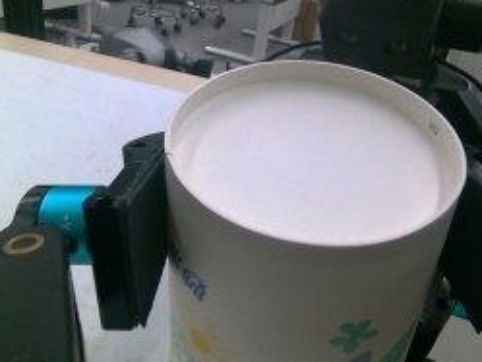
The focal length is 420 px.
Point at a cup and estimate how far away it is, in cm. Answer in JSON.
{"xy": [312, 217], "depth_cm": 7.9}
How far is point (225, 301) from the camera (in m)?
0.081
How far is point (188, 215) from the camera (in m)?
0.081
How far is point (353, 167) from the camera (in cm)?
9.0
